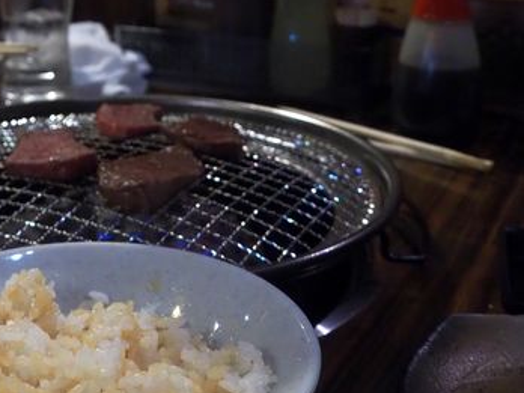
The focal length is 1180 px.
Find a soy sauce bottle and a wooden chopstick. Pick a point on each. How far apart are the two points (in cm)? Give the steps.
Soy sauce bottle: pixel (438, 67), depth ≈ 72.3 cm
Wooden chopstick: pixel (410, 146), depth ≈ 69.4 cm
Gap in the image plane ≈ 5.2 cm
Depth gap = 72.3 - 69.4 = 2.9 cm
Straight-line distance = √(gap in the image plane² + depth gap²) = √(5.2² + 2.9²) = 6.0 cm
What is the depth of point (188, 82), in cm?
85.7
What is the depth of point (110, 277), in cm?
48.4
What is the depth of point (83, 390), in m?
0.426
